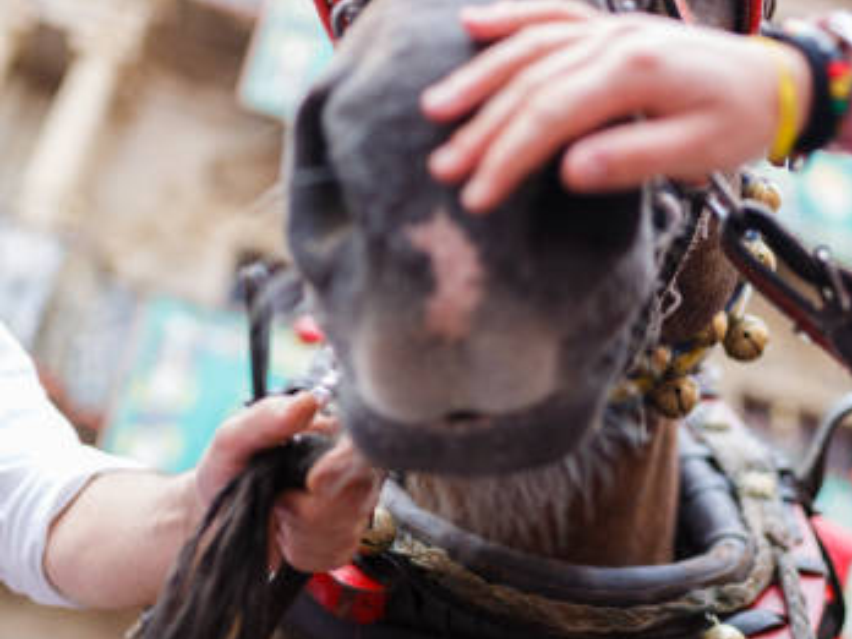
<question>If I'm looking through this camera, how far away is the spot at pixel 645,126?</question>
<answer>Relative to the camera, the spot at pixel 645,126 sits at a depth of 53.1 centimeters.</answer>
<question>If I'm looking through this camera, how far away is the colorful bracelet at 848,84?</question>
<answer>Relative to the camera, the colorful bracelet at 848,84 sits at a depth of 59.4 centimeters.</answer>
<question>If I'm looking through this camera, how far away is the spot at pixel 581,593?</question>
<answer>Relative to the camera, the spot at pixel 581,593 sits at a depth of 85.5 centimeters.</answer>
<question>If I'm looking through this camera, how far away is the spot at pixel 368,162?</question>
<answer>Relative to the camera, the spot at pixel 368,162 sits at a depth of 52.8 centimeters.</answer>
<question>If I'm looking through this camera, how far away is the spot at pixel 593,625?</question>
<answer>Relative to the camera, the spot at pixel 593,625 sits at a depth of 85.9 centimeters.</answer>
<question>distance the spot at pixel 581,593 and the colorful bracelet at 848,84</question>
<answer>Measured in 3D, the distance from the spot at pixel 581,593 to the colorful bracelet at 848,84 is 38.5 centimeters.</answer>
